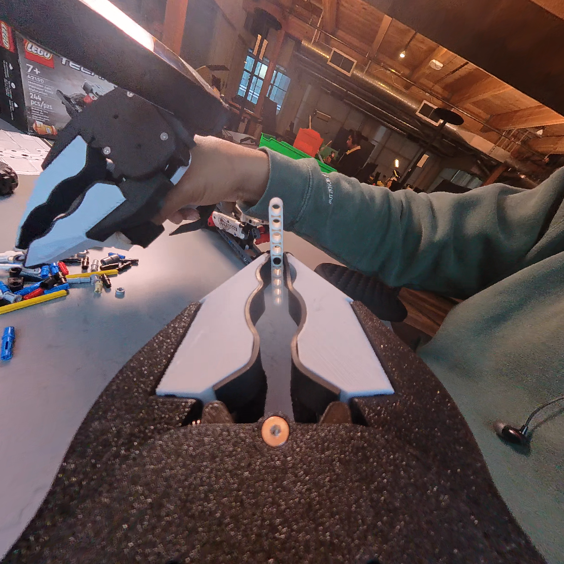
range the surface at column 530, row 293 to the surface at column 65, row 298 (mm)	441
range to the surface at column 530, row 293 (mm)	247
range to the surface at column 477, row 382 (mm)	241
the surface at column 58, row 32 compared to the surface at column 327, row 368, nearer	surface at column 327, row 368
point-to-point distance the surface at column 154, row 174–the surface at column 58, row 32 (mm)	71
